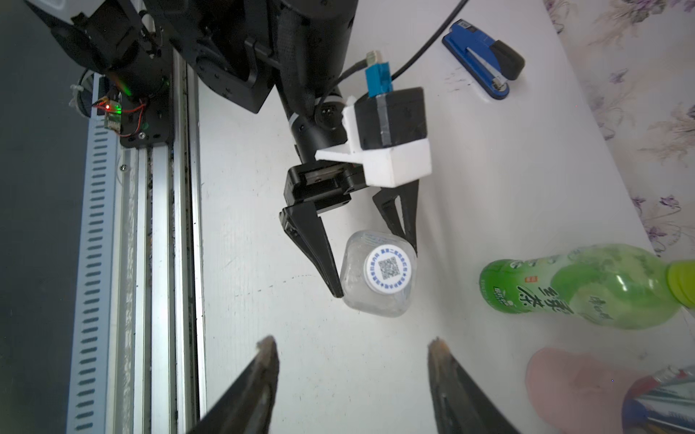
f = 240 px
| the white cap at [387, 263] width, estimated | 3.0cm |
